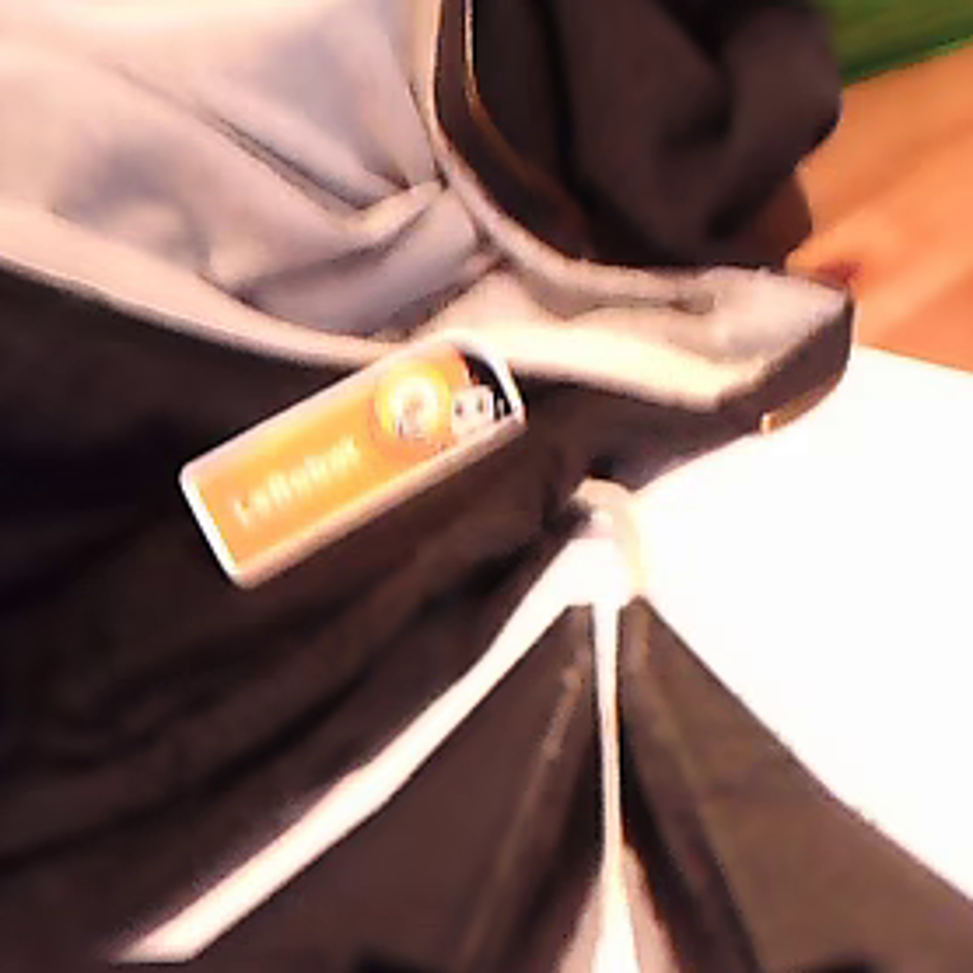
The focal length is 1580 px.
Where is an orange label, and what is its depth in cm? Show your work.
Pixel: (351, 460)
Endpoints: (206, 535), (506, 363)
Size in pixels = sqrt((506 - 206)**2 + (535 - 363)**2) = 346 px
True size ~ 10.1 cm
Depth = focal length * true size / size in pixels = 1580 * 10.1 / 346 = 46.1 cm
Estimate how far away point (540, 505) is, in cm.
43.0
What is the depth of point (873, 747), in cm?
38.8
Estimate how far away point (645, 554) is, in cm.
43.5
